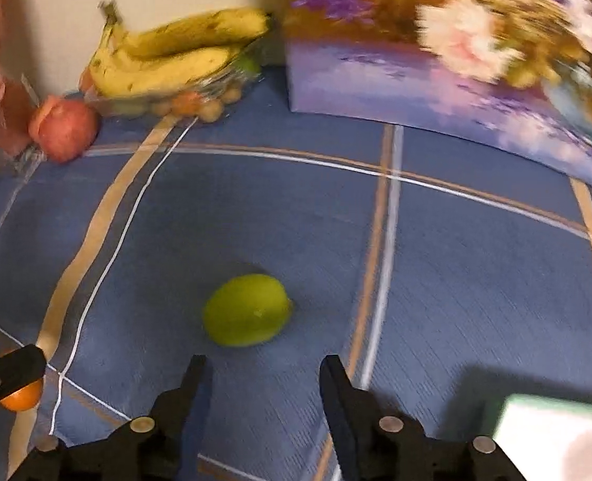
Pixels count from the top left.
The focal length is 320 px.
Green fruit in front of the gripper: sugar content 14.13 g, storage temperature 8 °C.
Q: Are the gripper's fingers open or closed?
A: Open
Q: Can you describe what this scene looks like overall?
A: A dark gripper reaches in from the bottom of the view over a table covered with a blue cloth that has white and tan stripes. A green fruit rests between the gripper's fingers, with bananas and other fruit at the upper left. A box or panel with a floral picture stands at the upper right, and part of a white object with a green edge shows at the lower right.
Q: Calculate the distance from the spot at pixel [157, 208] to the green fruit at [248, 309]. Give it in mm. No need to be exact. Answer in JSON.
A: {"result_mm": 134}
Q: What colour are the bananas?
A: Yellow with some brown marks
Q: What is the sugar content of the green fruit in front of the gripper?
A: 14.13 g
